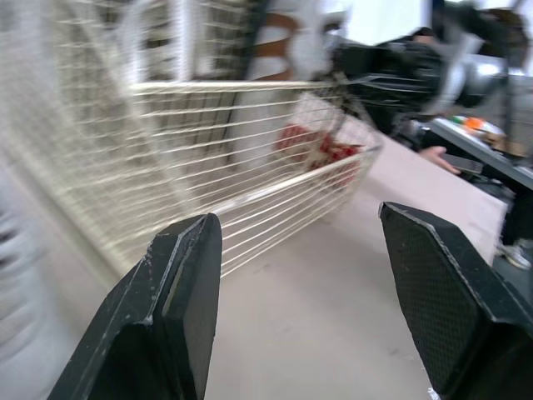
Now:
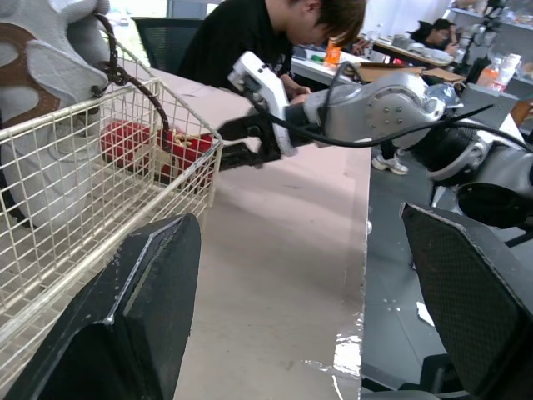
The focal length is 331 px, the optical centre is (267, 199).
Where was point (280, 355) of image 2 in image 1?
[386, 339]
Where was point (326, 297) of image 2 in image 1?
hidden
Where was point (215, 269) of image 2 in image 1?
[339, 254]
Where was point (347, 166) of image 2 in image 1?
[474, 219]
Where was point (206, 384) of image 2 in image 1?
[322, 331]
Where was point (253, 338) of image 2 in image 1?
[364, 317]
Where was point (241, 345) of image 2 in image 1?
[353, 317]
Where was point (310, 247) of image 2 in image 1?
hidden
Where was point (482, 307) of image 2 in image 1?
on the gripper
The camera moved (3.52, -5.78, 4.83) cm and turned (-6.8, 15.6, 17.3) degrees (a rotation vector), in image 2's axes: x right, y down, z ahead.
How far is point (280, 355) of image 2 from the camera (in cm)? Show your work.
Same point in image 1: (386, 339)
Lens distortion: small
Corrected for the turn = (386, 339) rotated by (6.8, -15.6, -17.3) degrees = (316, 263)
Disparity in y = 263 - 355 = -92 px
Pixels from centre = 263 - 199 = 64 px
Depth = (focal length * move down - pixels from centre * move ahead) / disparity = (331 * (-5.78) - 64 * 4.83) / (-92) = (-1913.18 - 309.12) / (-92) = -2222.3 / (-92) = 24.2 cm
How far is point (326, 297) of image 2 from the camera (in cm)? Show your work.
Same point in image 1: hidden, so can't triangulate
Depth ~ 30.0 cm
